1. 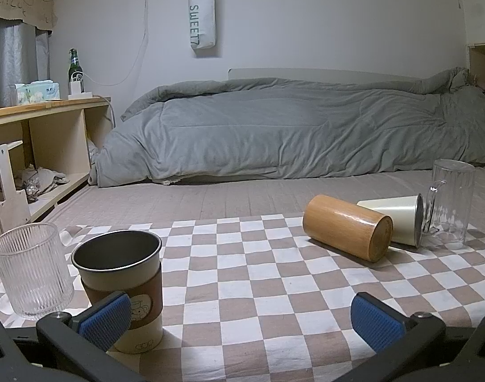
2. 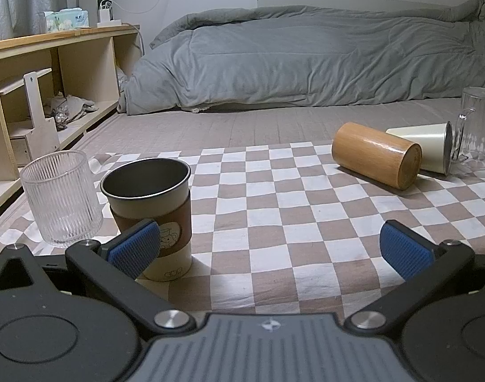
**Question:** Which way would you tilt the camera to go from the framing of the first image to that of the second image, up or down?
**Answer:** down

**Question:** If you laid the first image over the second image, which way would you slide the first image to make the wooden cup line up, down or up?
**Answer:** up

